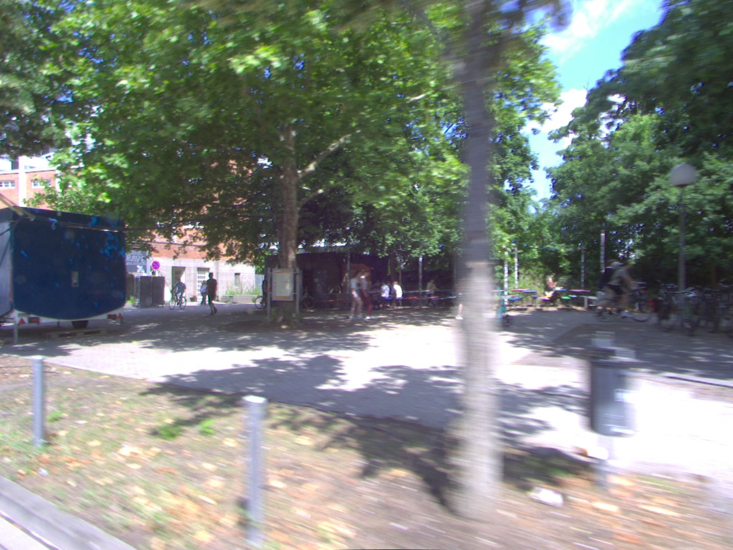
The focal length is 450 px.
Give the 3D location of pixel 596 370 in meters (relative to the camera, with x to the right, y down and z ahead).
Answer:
(3.40, 1.36, 6.45)

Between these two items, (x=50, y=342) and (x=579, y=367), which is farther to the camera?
(x=50, y=342)

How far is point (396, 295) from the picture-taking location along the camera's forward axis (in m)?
21.3

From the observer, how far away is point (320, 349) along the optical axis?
891cm

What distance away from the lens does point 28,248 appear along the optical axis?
1077cm

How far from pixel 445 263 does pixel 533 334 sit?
15.5m

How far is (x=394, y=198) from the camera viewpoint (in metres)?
9.88

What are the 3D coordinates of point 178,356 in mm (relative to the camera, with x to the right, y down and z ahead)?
(-3396, 1422, 8320)

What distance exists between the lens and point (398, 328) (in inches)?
483

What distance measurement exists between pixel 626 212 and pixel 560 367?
590 inches

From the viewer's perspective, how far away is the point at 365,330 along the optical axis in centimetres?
1203

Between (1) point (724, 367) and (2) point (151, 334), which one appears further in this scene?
(2) point (151, 334)

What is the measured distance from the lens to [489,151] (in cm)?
257

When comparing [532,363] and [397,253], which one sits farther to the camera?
[397,253]

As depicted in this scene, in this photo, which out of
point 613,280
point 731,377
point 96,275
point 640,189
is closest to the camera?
point 731,377

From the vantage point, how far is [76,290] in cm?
1154

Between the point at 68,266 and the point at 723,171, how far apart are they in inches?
865

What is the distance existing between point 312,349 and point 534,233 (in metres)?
18.8

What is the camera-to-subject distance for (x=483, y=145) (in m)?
2.57

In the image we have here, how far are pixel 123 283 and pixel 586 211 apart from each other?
69.0 feet

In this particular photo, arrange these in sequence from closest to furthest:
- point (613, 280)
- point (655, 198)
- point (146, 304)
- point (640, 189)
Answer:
point (613, 280)
point (655, 198)
point (640, 189)
point (146, 304)

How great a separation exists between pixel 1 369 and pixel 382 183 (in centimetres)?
747

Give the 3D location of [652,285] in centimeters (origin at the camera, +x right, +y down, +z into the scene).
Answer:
(1432, 50, 2179)
